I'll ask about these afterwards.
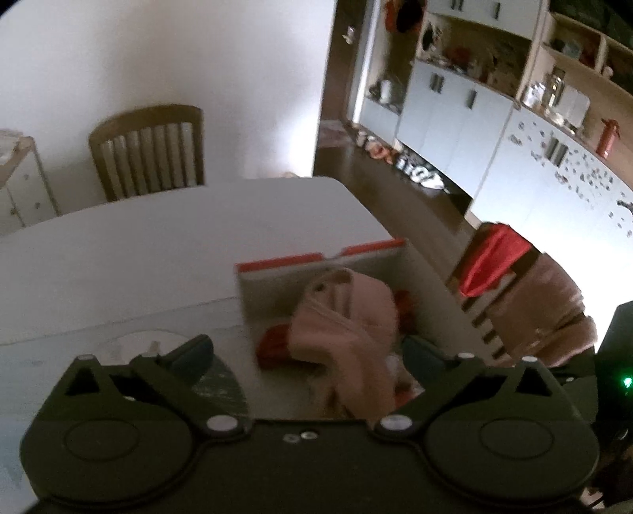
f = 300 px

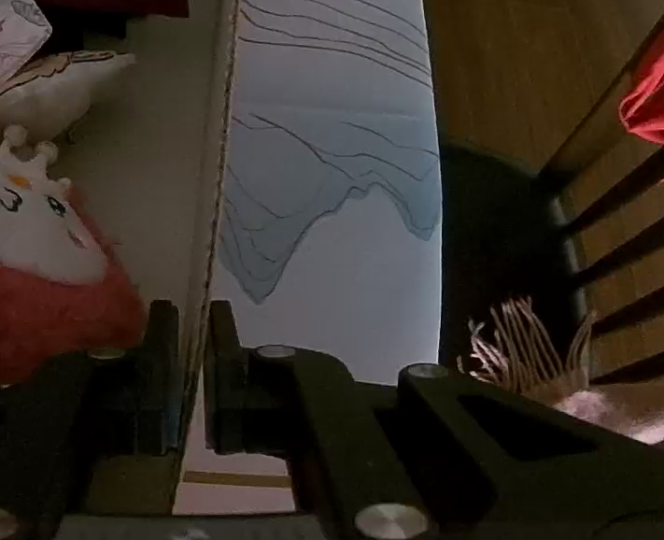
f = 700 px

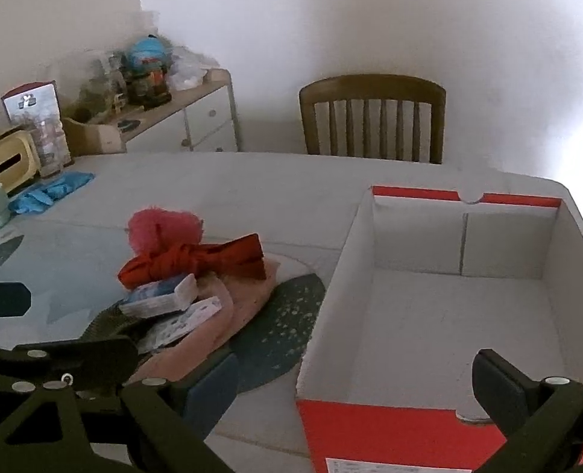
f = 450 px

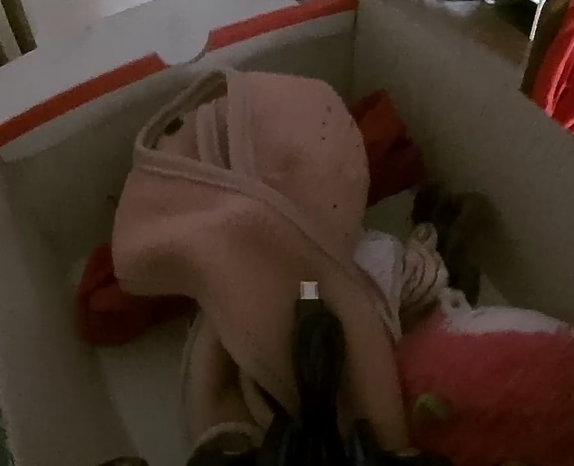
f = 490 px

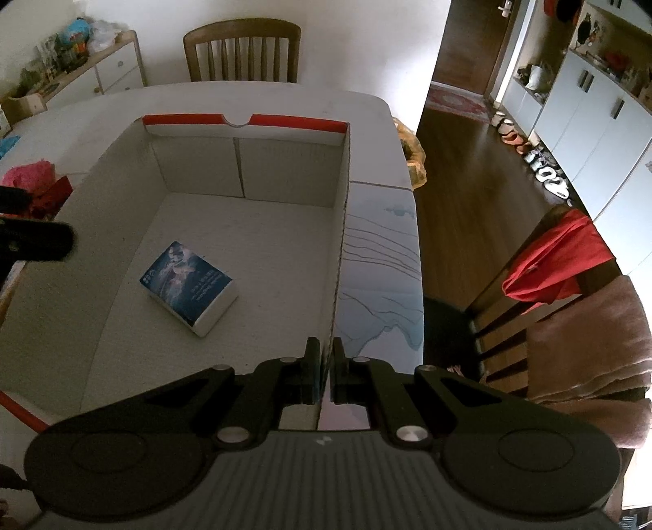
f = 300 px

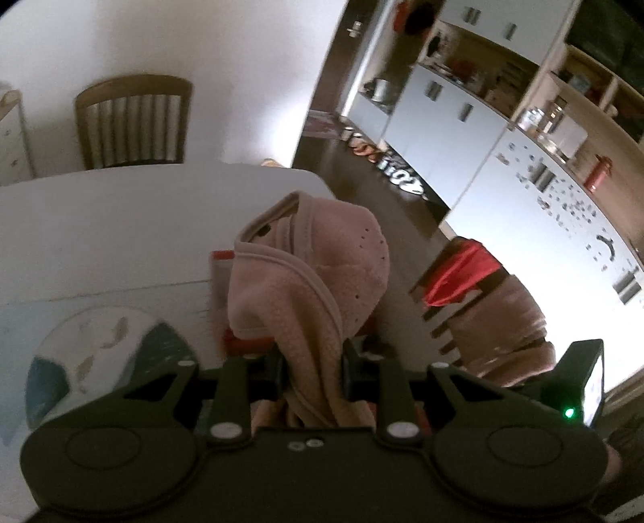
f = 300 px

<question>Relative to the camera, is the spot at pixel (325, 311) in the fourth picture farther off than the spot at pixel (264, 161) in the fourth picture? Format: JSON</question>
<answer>{"value": false}</answer>
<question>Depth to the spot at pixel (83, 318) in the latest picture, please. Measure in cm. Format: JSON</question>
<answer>{"value_cm": 28.9}</answer>
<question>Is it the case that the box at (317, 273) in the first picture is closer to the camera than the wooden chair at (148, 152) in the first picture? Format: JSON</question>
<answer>{"value": true}</answer>
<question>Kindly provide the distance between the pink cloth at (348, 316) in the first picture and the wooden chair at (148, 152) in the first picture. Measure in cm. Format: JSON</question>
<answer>{"value_cm": 106.7}</answer>
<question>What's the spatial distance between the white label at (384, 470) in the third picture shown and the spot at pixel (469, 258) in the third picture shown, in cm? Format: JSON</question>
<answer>{"value_cm": 26.9}</answer>
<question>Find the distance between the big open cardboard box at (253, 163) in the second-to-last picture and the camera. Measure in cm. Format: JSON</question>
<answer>{"value_cm": 27.3}</answer>
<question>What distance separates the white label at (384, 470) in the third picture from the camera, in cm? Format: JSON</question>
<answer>{"value_cm": 26.4}</answer>
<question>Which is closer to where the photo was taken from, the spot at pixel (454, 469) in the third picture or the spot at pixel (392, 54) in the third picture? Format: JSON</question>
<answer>{"value": "spot at pixel (454, 469) in the third picture"}</answer>
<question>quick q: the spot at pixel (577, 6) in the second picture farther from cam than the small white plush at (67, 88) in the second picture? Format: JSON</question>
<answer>{"value": true}</answer>
